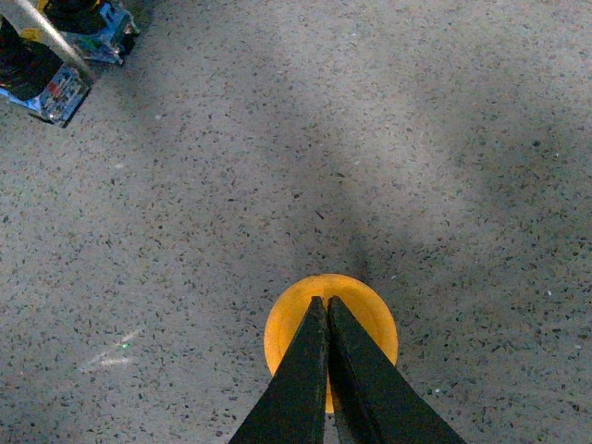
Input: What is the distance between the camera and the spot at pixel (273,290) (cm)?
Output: Depth: 18.2 cm.
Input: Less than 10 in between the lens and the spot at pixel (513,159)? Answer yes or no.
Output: yes
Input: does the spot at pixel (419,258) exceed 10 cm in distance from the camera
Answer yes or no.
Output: yes
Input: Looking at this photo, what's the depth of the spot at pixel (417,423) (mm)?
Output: Approximately 60 mm.
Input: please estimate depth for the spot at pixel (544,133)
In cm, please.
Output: 18.9 cm.
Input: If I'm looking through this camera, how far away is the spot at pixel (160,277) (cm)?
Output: Roughly 19.3 cm from the viewpoint.
